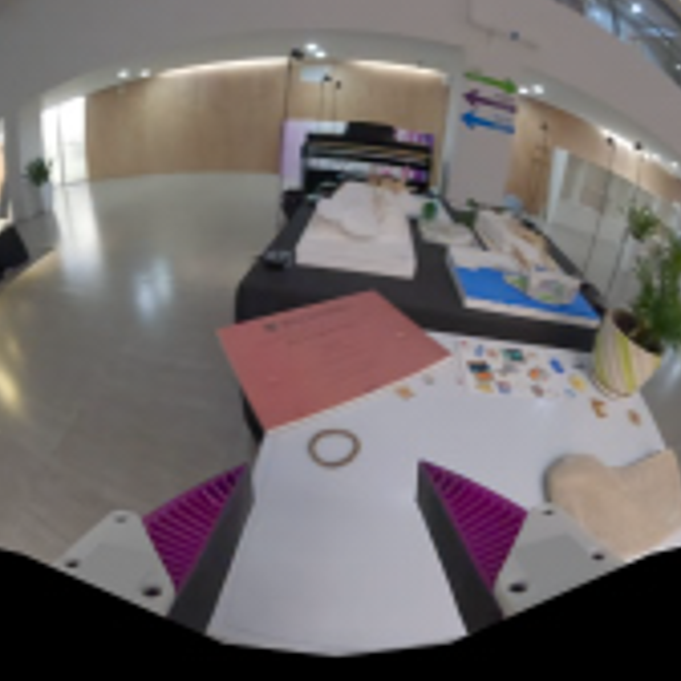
[INFO] line length the spot at <512, 565> to the spot at <354, 306> (mm): 694
[INFO] depth reading for the white table located at <338, 533> (mm): 375
[INFO] the spot at <354, 306> camera depth (mm): 754
[INFO] the spot at <439, 626> vs the spot at <610, 330> nearer: spot at <439, 626>
[INFO] camera-to-spot at <512, 565> distance (mm): 73
[INFO] straight-line distance the white table located at <338, 533> to the spot at <610, 330> (mm): 622
[INFO] the spot at <176, 196> depth estimate (mm): 4031
[INFO] camera-to-spot at <395, 139> distance (mm): 3296
